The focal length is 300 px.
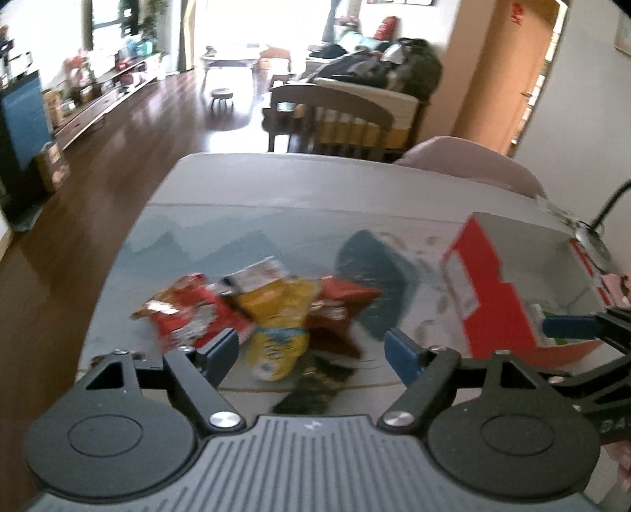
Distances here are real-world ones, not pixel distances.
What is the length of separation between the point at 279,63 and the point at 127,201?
329.8 cm

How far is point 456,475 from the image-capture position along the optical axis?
39 millimetres

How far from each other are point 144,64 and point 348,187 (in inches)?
151.39

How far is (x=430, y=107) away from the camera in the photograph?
1.854 meters

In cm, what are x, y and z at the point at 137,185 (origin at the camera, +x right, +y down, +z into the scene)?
(-116.2, -50.8, 165.5)

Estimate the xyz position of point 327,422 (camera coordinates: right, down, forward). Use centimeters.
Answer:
(0.3, 3.6, 5.9)

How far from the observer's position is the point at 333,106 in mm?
932

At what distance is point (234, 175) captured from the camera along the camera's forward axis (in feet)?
1.683

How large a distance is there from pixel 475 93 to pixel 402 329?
2.397 metres

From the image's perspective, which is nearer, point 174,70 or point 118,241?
point 118,241

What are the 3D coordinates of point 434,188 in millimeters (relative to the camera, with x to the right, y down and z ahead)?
(266, -161, 594)

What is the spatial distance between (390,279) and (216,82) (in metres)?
3.626

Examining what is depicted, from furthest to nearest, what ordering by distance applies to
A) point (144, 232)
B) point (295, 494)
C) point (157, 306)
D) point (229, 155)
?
point (229, 155)
point (144, 232)
point (157, 306)
point (295, 494)

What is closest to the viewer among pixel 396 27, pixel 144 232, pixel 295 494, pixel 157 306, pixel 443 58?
pixel 295 494

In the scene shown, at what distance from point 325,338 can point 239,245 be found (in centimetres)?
18.6

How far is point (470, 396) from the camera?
290mm

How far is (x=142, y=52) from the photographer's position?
268.1cm

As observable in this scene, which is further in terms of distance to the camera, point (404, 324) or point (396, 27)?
point (396, 27)

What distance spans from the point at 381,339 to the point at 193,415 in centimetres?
29.8

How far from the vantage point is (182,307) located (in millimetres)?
292

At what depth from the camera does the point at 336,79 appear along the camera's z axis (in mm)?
1707

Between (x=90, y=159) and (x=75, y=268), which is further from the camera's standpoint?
(x=90, y=159)

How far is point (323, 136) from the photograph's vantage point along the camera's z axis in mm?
1971
